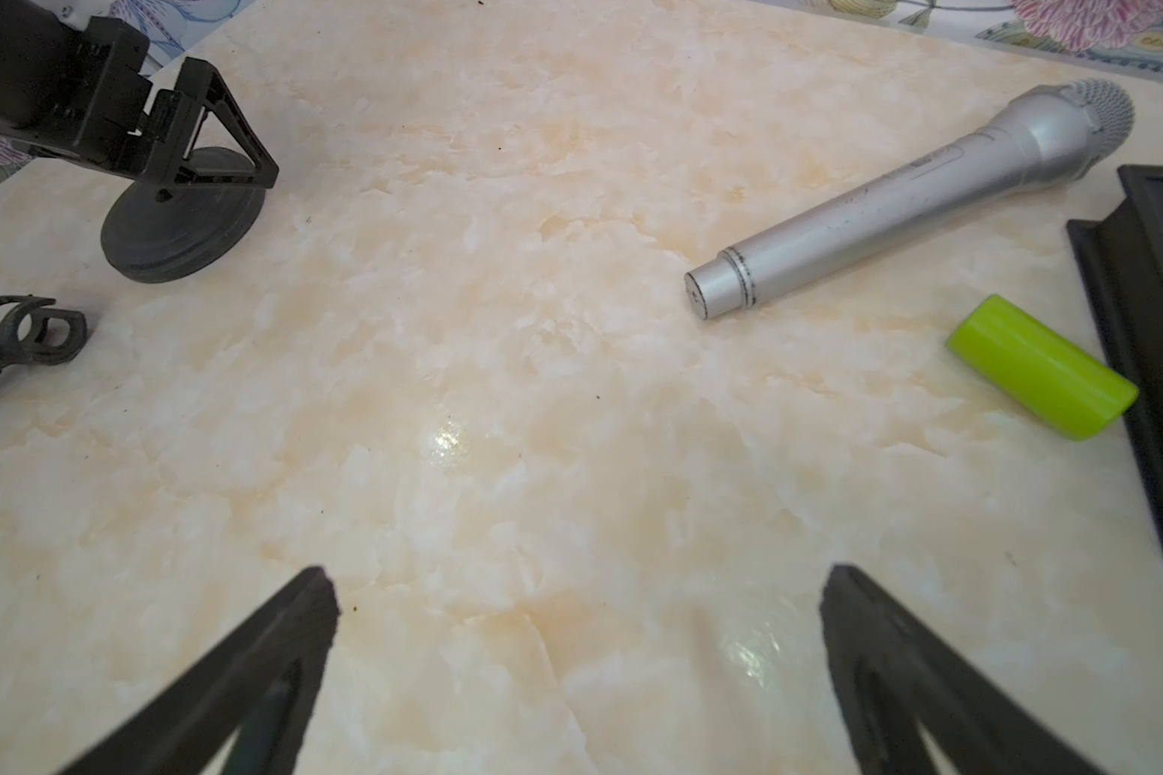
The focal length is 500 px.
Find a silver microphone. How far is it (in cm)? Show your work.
Position in the image: (1057, 128)
Endpoints: (696, 313), (1128, 97)
Apparent size = √((1128 − 696)² + (313 − 97)²) = 483 px
Real size ≈ 23.6 cm
Depth = focal length × real size / apparent size = 500 × 23.6 / 483 = 24.4 cm
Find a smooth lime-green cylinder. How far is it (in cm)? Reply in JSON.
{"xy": [1032, 363], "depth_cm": 21.7}
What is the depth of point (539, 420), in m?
0.260
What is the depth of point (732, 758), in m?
0.185
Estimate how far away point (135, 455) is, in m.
0.277
